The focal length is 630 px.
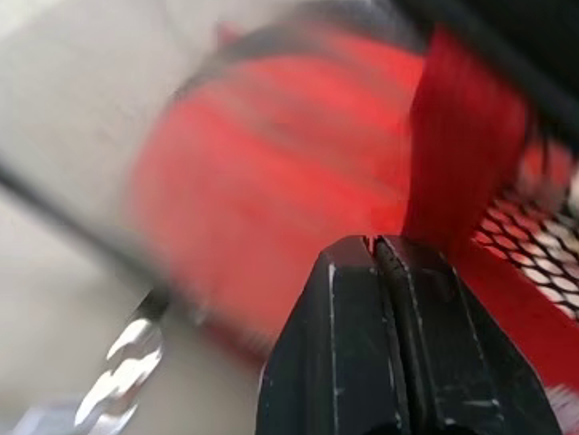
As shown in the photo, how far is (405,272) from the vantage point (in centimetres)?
7.8

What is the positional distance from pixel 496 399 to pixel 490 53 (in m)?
0.041

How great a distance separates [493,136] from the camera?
0.081 m

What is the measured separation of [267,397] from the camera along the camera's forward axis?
2.67 inches

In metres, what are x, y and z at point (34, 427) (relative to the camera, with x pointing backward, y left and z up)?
(-0.189, 0.073, -0.061)

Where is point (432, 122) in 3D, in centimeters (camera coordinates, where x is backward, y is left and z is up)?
(-8.3, -1.9, 1.3)

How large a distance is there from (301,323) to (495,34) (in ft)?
0.137

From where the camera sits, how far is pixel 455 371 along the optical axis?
0.217 feet

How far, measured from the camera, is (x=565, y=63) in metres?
0.074

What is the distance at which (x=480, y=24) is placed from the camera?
7.5 centimetres

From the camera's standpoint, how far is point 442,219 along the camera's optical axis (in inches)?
3.67

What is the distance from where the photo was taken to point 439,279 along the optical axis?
0.255ft

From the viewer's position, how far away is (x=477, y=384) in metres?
0.065

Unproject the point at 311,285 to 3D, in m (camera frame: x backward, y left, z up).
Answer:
(-0.081, -0.003, -0.009)
